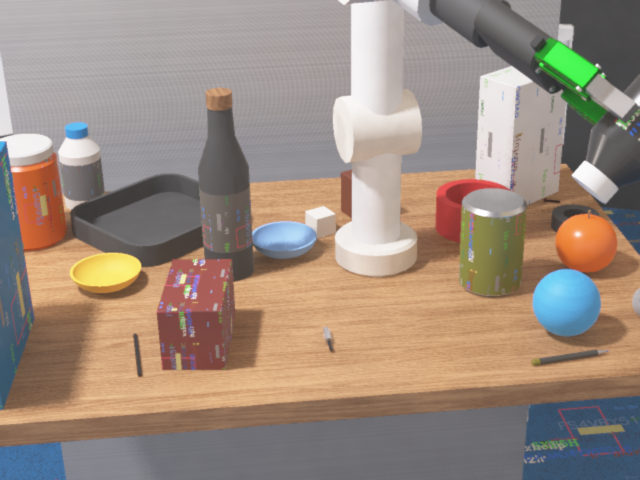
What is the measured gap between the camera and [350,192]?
57.45 inches

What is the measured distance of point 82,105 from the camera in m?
1.633

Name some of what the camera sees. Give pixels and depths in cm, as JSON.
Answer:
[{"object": "block", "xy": [321, 221], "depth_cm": 141.7}, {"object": "tray", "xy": [144, 219], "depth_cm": 147.9}]

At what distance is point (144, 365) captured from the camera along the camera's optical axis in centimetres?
116.4

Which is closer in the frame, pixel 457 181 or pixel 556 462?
pixel 457 181

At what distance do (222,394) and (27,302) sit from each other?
0.873 ft

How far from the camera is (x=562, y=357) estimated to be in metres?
1.151

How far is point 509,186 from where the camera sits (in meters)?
1.462

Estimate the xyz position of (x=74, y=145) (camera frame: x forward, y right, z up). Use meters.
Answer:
(1.481, -0.332, 0.128)

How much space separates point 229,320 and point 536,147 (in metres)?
0.524

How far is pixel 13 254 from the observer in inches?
45.87

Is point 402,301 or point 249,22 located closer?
point 402,301

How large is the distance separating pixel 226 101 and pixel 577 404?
1.690m

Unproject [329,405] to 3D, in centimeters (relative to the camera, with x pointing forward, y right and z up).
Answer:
(110.9, 1.0, -16.8)

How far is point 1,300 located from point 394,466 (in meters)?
1.064

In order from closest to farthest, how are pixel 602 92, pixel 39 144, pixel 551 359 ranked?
pixel 602 92 < pixel 551 359 < pixel 39 144

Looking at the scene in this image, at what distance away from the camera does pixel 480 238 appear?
4.088 feet

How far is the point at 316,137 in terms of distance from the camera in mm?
1696
